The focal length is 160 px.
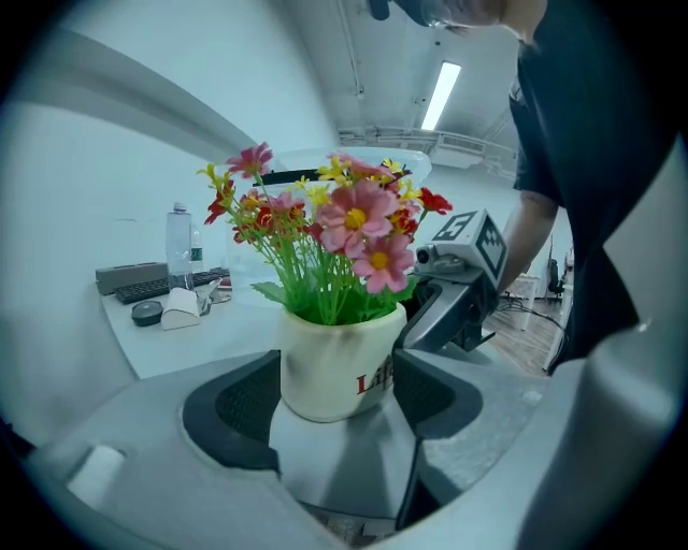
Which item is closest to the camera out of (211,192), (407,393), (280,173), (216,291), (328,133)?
(407,393)

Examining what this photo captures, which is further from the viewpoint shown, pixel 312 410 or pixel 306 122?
pixel 306 122

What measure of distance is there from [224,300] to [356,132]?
3.396 meters

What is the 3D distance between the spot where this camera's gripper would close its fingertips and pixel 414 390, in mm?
51

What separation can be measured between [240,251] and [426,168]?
38.8 centimetres

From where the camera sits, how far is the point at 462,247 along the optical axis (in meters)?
0.139

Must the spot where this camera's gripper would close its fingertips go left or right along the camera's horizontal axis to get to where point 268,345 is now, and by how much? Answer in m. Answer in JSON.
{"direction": "left", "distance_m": 0.106}

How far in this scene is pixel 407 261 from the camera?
73 millimetres

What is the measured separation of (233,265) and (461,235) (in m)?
0.402

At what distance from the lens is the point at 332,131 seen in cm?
210.9

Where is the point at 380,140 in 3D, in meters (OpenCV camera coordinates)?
(0.771, -2.603, 2.641)

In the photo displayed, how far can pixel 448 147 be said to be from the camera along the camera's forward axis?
2239mm

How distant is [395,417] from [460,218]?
225 millimetres

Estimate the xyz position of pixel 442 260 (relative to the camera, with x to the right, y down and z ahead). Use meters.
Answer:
(0.116, -0.013, 0.169)

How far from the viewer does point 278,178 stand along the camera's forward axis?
0.220m

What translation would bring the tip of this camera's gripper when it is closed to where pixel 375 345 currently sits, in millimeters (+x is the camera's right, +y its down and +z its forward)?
(14, -7, -14)

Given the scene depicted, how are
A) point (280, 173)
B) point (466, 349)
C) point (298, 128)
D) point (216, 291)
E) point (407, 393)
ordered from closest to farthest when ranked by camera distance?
point (407, 393)
point (466, 349)
point (280, 173)
point (216, 291)
point (298, 128)

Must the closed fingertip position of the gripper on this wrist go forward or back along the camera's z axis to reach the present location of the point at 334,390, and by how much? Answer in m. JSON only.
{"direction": "back", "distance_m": 0.019}

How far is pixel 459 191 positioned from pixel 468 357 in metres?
4.051

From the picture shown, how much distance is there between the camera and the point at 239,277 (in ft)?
1.068

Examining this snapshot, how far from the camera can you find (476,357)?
16.5cm

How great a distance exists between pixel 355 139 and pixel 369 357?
12.025 feet

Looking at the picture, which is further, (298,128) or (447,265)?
(298,128)

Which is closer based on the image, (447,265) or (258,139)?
(447,265)

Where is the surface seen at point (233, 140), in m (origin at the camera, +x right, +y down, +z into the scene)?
(-0.598, -0.738, 0.657)

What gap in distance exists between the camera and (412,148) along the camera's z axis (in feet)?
9.342

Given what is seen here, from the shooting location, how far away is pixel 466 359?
165mm
